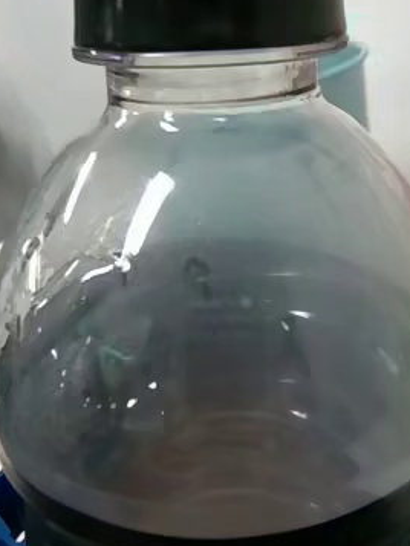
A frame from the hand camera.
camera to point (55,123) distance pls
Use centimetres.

131 centimetres.

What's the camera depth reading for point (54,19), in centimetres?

106 centimetres.

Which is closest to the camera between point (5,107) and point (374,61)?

Point (374,61).

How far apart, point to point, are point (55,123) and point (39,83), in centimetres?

9 centimetres.

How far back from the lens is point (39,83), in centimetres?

129 centimetres.

